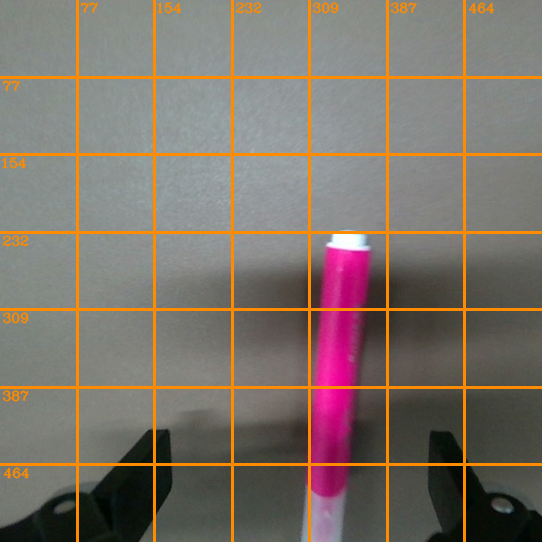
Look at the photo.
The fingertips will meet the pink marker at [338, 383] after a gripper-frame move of 14 millimeters right, 26 millimeters up and 9 millimeters back.
